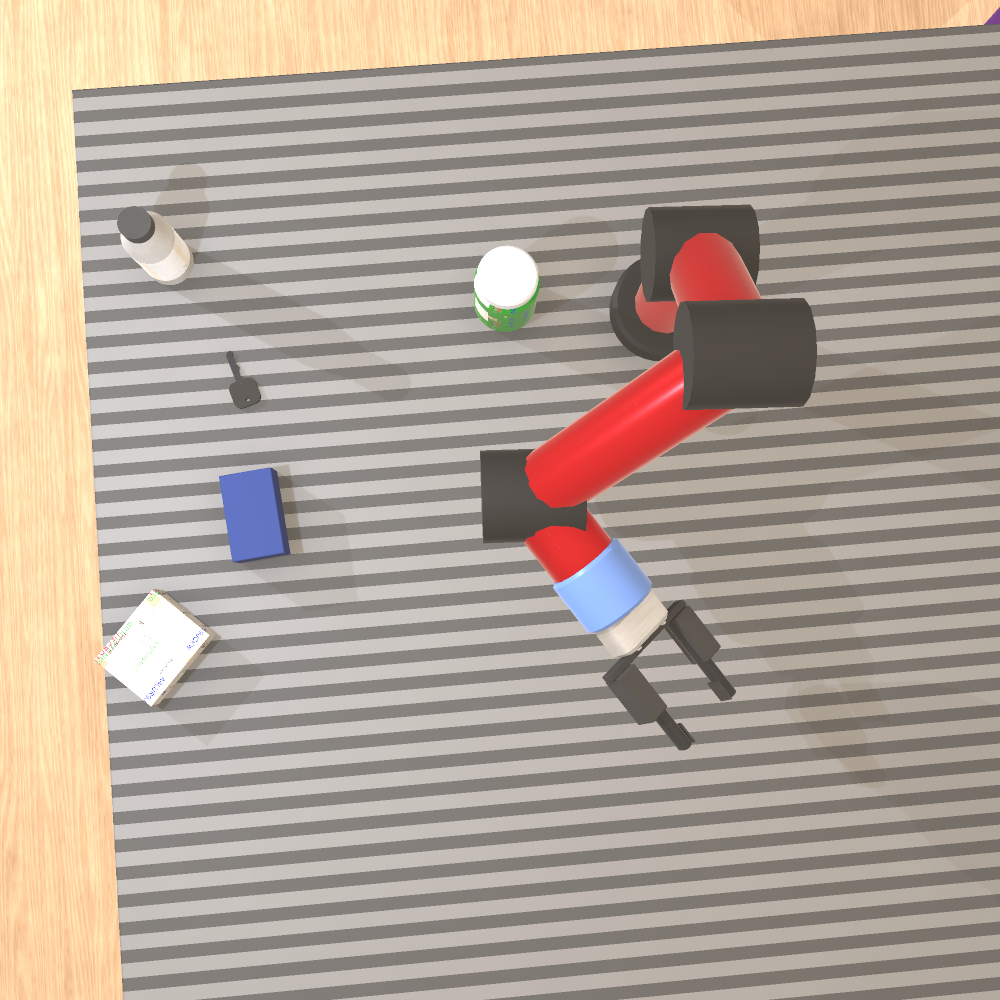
physical length of the block at [254, 515]	0.084 m
the block at [254, 515] span across	0.054 m
true distance the key at [242, 386] to the bottle at [155, 245]	0.157 m
grip width for the bottle	0.045 m
Euclidean the box at [155, 647]–the block at [254, 515]	0.154 m
